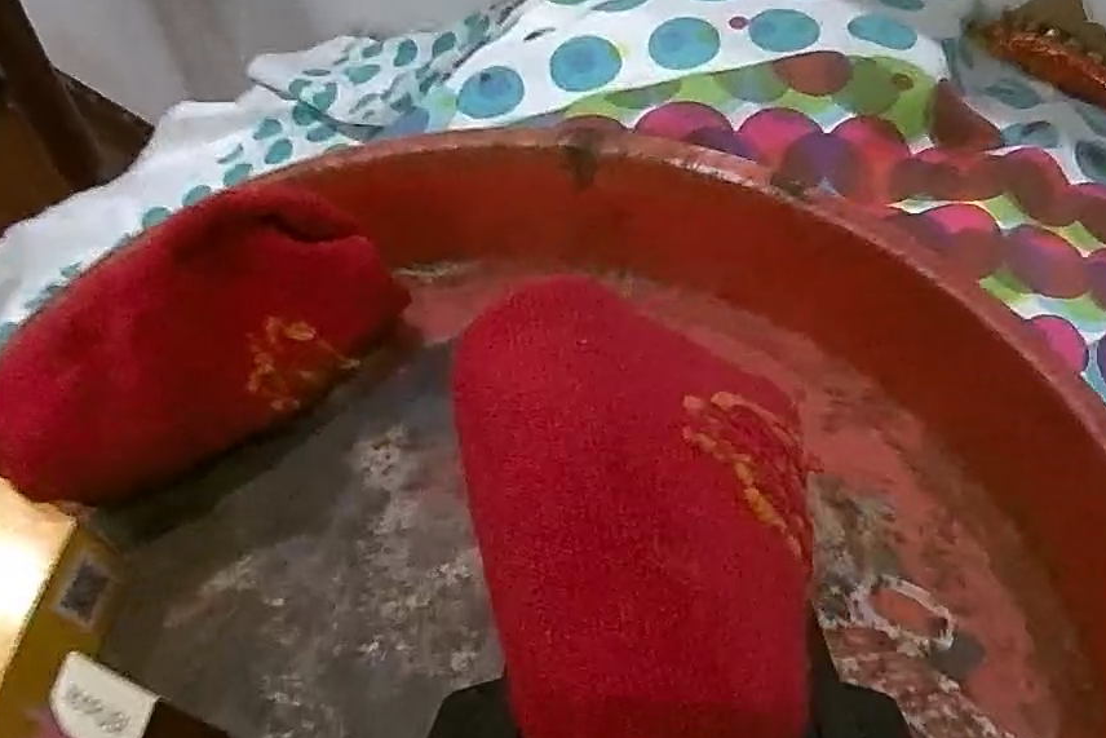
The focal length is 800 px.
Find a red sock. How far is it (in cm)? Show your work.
Pixel: (637, 480)
Edge pixels: (506, 672), (806, 663)
Size in the image = √((806 − 506)² + (672 − 663)²) = 300 px
True size ≈ 3.5 cm
Distance = focal length × true size / size in the image = 800 × 3.5 / 300 = 9.3 cm
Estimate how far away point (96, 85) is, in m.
1.21
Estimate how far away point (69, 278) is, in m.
0.41
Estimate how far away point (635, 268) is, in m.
0.21
